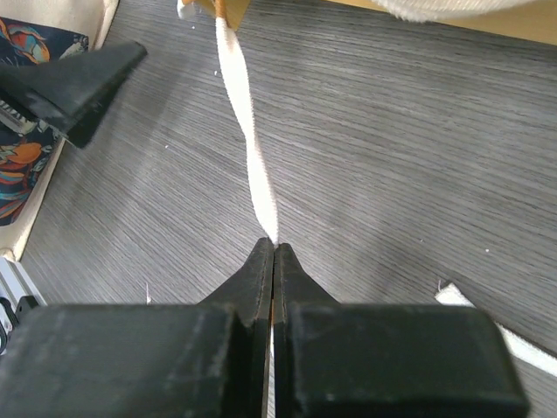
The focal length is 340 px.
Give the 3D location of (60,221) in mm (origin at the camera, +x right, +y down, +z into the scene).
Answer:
(-237, 14, 371)

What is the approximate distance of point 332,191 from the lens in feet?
0.645

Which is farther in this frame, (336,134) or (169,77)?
(169,77)

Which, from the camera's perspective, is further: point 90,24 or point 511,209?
point 90,24

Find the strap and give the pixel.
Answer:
(248, 148)

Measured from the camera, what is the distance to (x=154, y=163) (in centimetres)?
29.1

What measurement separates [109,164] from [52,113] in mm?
117

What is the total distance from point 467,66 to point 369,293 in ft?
0.402

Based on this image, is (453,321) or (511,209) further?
(511,209)

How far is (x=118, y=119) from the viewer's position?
330 mm

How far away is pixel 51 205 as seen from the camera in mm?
388

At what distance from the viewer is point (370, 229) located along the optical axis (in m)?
0.182

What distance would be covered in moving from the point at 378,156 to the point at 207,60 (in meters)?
0.163

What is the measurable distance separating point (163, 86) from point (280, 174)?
154 mm

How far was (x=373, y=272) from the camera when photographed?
179 millimetres

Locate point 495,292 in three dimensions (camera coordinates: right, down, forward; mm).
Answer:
(95, 37, 148)

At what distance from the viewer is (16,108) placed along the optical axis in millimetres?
228

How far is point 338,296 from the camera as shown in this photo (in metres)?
0.188
